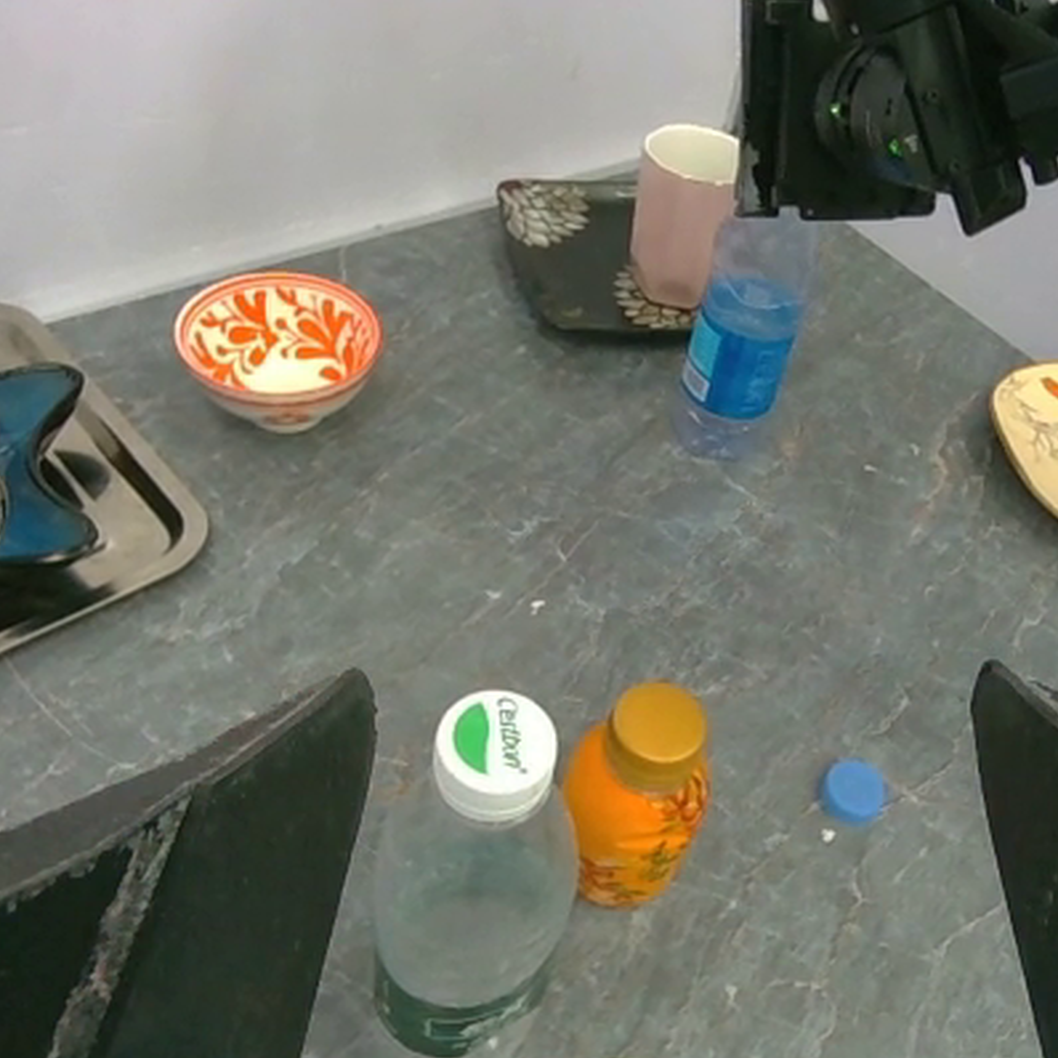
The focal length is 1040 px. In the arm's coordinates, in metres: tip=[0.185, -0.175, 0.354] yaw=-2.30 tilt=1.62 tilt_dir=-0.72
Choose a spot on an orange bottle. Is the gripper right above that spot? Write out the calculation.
Orange bottle: at (636, 785)
Where the gripper would land: below the image
Offset right in the image ≈ 0.031 m
Offset up in the image ≈ 0.130 m
Image right, in the arm's axes = (cos(yaw), sin(yaw)) = (cos(-2.30), sin(-2.30)) = (-0.666, -0.746)
Image up, in the arm's axes = (-sin(yaw), cos(yaw)) = (0.746, -0.666)
Move = offset right × image right + offset up × image up = 0.031 × (-0.666, -0.746) + 0.130 × (0.746, -0.666) = (0.076, -0.110) m
New position = tip + move = (0.185, -0.175) + (0.076, -0.110) = (0.261, -0.285) m
Length of the move = √(0.076² + (-0.110)²) = 0.134 m
Lined up (within 0.02 m)? 0.134 ≥ 0.02, so no
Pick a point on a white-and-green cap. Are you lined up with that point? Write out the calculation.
White-and-green cap: at (495, 745)
Where the gripper would land: below the image
Offset right in the image ≈ -0.025 m
Offset up in the image ≈ 0.061 m
Image right, in the arm's axes = (cos(yaw), sin(yaw)) = (cos(-2.30), sin(-2.30)) = (-0.666, -0.746)
Image up, in the arm's axes = (-sin(yaw), cos(yaw)) = (0.746, -0.666)
Move = offset right × image right + offset up × image up = -0.025 × (-0.666, -0.746) + 0.061 × (0.746, -0.666) = (0.062, -0.022) m
New position = tip + move = (0.185, -0.175) + (0.062, -0.022) = (0.247, -0.197) m
Length of the move = √(0.062² + (-0.022)²) = 0.066 m
Lined up (within 0.02 m)? 0.066 ≥ 0.02, so no
